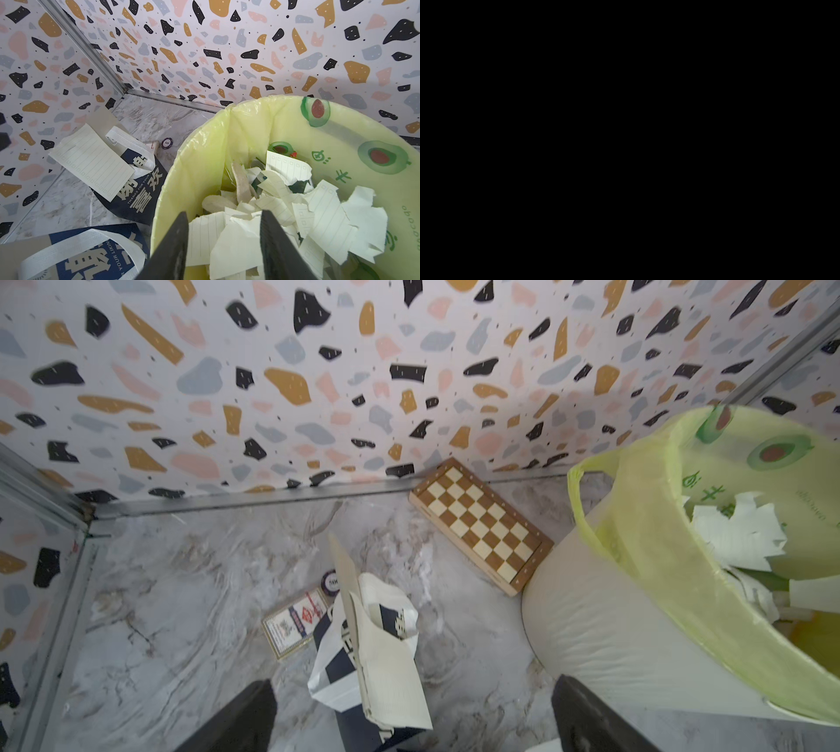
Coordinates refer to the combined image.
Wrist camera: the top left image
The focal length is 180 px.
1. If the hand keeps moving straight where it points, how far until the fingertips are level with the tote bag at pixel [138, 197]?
about 8.9 inches
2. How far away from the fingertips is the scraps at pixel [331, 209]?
about 7.7 inches
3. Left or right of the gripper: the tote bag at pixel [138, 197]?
left
